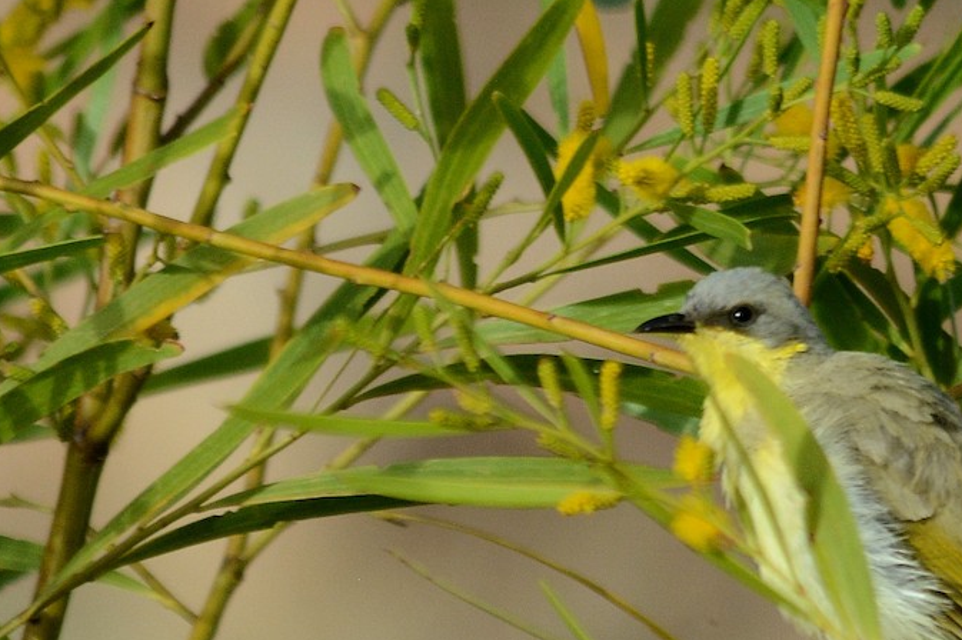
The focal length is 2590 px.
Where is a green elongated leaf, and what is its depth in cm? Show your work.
Pixel: (452, 485)
Endpoints: (236, 497), (672, 477)
Size in the image = sqrt((672 - 236)**2 + (497 - 477)**2) = 436 px
Physical size ~ 9.2 cm
Distance = focal length * physical size / size in the image = 2590 * 9.2 / 436 = 54.7 cm
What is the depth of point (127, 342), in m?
0.600
